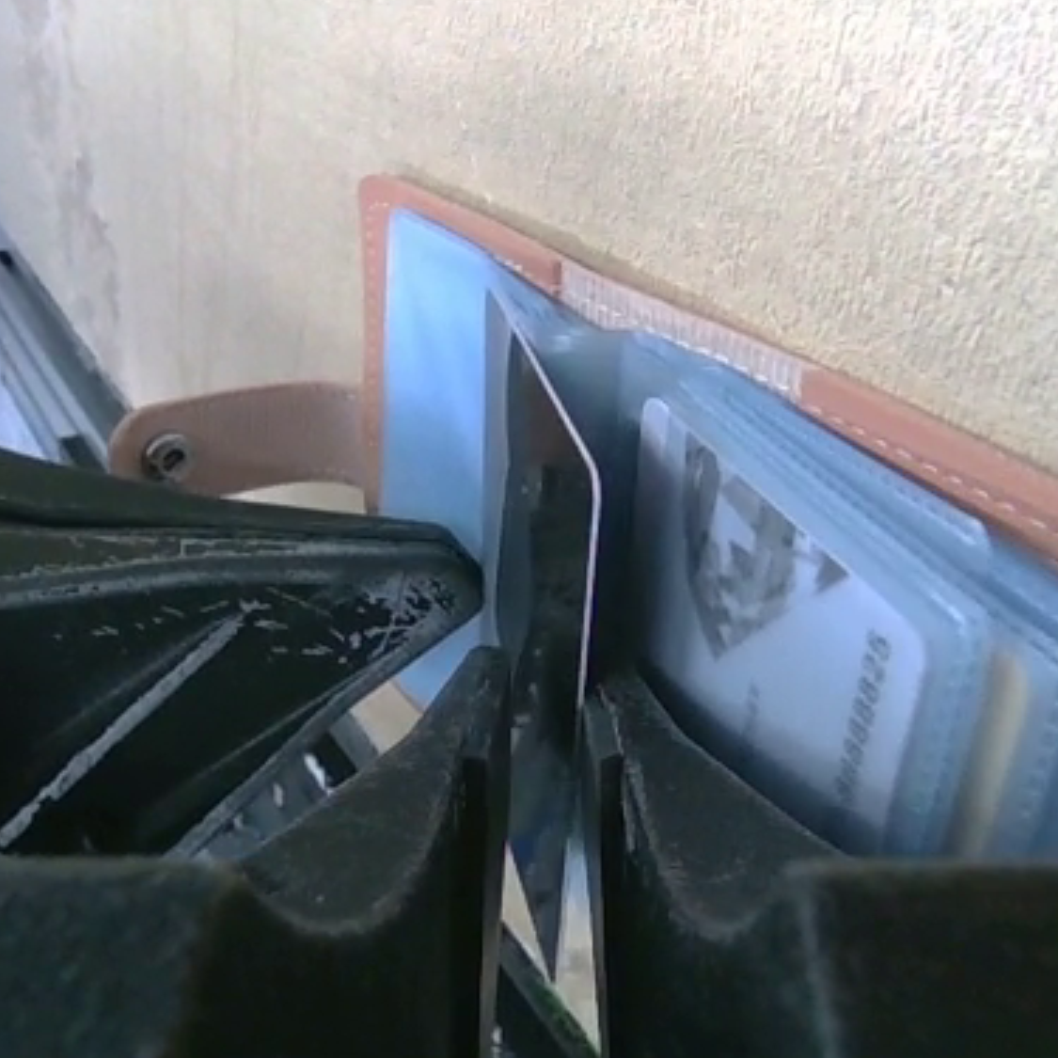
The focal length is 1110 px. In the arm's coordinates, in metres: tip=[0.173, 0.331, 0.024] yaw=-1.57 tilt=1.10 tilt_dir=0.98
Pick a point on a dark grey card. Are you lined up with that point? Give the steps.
Dark grey card: at (551, 495)
Spot straight below the gripper: (631, 643)
Gap right in the image: about 0.002 m
Gap up in the image: about 0.025 m
Image right, in the arm's axes = (cos(yaw), sin(yaw)) = (cos(-1.57), sin(-1.57)) = (0.001, -1.000)
Image up, in the arm's axes = (-sin(yaw), cos(yaw)) = (1.000, 0.001)
Move = gap right * image right + gap up * image up = 0.002 * (0.001, -1.000) + 0.025 * (1.000, 0.001) = (0.025, -0.002) m
Target = tip + move = (0.173, 0.331) + (0.025, -0.002) = (0.198, 0.329) m
Length of the move = sqrt(0.025^2 + (-0.002)^2) = 0.025 m
Lined up (within 0.02 m)? 0.025 >= 0.02, so no
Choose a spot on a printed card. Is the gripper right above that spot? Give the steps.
Printed card: at (791, 636)
Spot straight below the gripper: (631, 643)
Gap right in the image: about 0.045 m
Gap up in the image: about 0.024 m
Image right, in the arm's axes = (cos(yaw), sin(yaw)) = (cos(-1.57), sin(-1.57)) = (0.001, -1.000)
Image up, in the arm's axes = (-sin(yaw), cos(yaw)) = (1.000, 0.001)
Move = gap right * image right + gap up * image up = 0.045 * (0.001, -1.000) + 0.024 * (1.000, 0.001) = (0.024, -0.045) m
Target = tip + move = (0.173, 0.331) + (0.024, -0.045) = (0.197, 0.286) m
Length of the move = sqrt(0.024^2 + (-0.045)^2) = 0.051 m
Lined up (within 0.02 m)? 0.051 >= 0.02, so no
